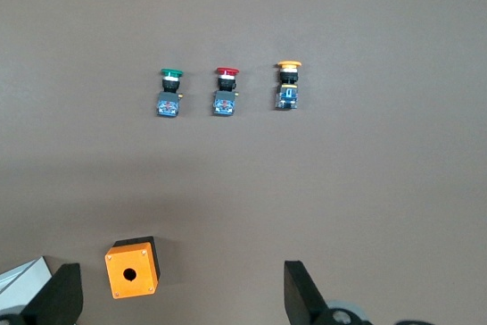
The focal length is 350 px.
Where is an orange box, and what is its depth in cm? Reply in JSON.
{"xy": [133, 266], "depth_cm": 57.1}
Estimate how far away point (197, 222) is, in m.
0.62
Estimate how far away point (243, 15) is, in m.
0.58
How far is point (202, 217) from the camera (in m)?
0.62
